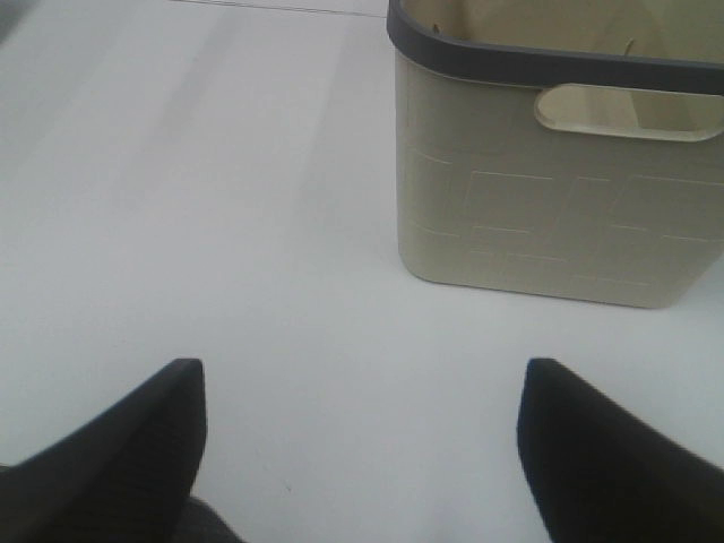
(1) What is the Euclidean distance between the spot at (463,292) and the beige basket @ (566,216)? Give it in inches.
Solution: 4.1
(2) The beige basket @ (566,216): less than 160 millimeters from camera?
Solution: No
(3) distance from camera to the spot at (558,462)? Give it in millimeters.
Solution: 102
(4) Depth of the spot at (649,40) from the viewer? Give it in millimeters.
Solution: 495
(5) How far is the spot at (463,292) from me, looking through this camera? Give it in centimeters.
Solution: 42.3
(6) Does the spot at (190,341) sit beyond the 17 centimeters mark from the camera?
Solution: Yes
